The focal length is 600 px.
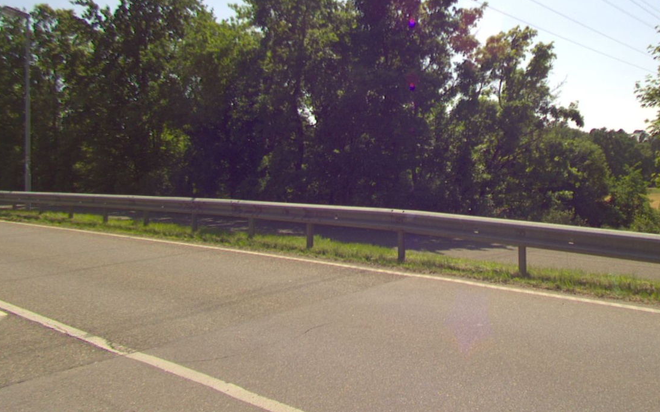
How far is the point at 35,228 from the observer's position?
1695 centimetres

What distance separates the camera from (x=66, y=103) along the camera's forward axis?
31644 millimetres

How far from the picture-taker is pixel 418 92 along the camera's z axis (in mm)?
14388

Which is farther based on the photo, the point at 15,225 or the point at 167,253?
the point at 15,225

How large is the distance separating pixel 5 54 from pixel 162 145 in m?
11.6

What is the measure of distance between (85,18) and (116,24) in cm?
132

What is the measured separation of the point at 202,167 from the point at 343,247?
41.7 feet

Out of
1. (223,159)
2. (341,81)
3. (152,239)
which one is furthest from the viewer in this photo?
(223,159)

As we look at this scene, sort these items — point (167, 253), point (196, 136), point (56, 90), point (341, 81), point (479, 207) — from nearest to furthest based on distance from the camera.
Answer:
point (167, 253)
point (479, 207)
point (341, 81)
point (196, 136)
point (56, 90)

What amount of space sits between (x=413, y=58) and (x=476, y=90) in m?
1.91

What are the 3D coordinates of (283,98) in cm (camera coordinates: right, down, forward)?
(-139, -320, 1838)

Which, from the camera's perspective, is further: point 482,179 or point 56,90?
point 56,90

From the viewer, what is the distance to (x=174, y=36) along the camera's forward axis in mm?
28022

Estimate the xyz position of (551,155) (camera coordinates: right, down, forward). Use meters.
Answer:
(5.88, -1.26, 15.25)

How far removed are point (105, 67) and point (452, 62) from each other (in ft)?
56.0

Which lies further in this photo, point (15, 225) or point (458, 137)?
point (15, 225)

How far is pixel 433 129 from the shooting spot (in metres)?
18.1

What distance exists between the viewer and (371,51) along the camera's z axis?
16093 millimetres

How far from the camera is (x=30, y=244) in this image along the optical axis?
13203 millimetres

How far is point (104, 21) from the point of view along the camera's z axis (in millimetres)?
29514

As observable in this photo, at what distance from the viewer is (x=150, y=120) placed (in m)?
24.3

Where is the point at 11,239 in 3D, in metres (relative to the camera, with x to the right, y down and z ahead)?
(-7.03, 0.68, 14.48)

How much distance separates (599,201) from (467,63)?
39638mm
